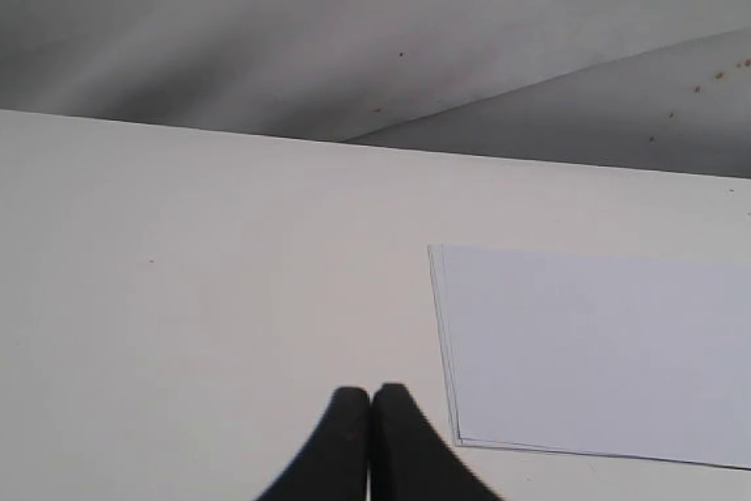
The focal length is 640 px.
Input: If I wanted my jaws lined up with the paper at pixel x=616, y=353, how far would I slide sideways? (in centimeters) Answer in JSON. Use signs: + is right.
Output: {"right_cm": 16.3}
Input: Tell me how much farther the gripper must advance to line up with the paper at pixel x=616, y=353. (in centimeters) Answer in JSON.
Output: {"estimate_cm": 28.1}
